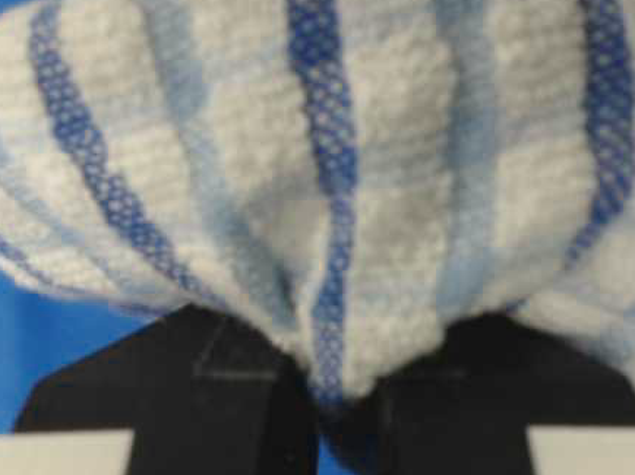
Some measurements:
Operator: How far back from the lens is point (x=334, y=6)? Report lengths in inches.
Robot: 3 in
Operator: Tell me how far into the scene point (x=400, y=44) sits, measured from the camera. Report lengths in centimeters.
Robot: 8 cm
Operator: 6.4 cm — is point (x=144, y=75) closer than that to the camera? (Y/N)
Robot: N
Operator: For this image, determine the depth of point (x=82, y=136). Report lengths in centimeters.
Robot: 9 cm
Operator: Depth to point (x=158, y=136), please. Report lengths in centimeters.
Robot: 9 cm
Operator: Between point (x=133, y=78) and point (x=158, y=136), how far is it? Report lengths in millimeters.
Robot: 6 mm
